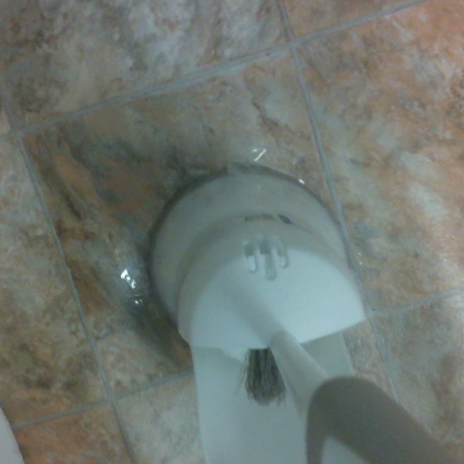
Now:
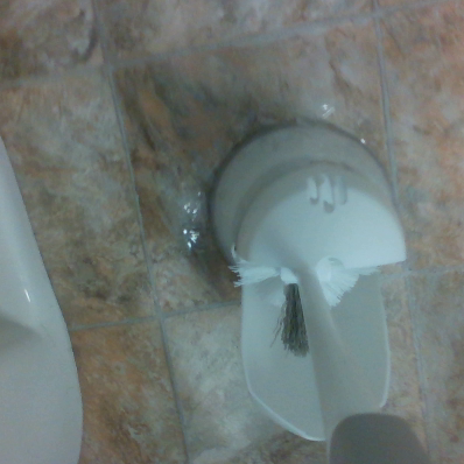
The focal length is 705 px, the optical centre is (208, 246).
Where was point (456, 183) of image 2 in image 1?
[406, 212]
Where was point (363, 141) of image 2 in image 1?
[301, 182]
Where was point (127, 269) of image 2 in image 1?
[69, 351]
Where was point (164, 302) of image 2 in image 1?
[115, 382]
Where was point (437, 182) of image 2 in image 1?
[386, 213]
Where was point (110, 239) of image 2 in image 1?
[45, 320]
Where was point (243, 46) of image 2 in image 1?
[159, 96]
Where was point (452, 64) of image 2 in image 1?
[382, 89]
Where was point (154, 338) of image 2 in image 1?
[107, 423]
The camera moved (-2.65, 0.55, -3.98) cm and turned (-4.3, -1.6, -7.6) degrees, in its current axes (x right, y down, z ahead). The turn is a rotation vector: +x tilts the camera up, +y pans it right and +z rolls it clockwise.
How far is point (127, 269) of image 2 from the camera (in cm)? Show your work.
In image 1: (69, 351)
Lens distortion: small
Without the rotation = (69, 351) rotated by (4.3, 1.6, 7.6) degrees = (81, 279)
Parallax in x = 81 - 127 = -46 px
Pixels from centre = 81 - 208 = -127 px
Depth = (focal length * move right - pixels from centre * move ahead) / parallax = (705 * (-2.65) - (-127) * (-3.98)) / (-46) = (-1868.25 - 505.46) / (-46) = -2373.71 / (-46) = 51.6 cm
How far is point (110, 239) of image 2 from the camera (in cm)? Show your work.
In image 1: (45, 320)
Lens distortion: small
Without the rotation = (45, 320) rotated by (4.3, 1.6, 7.6) degrees = (61, 246)
Parallax in x = 61 - 110 = -49 px
Pixels from centre = 61 - 208 = -147 px
Depth = (focal length * move right - pixels from centre * move ahead) / parallax = (705 * (-2.65) - (-147) * (-3.98)) / (-49) = (-1868.25 - 585.06) / (-49) = -2453.31 / (-49) = 50.1 cm
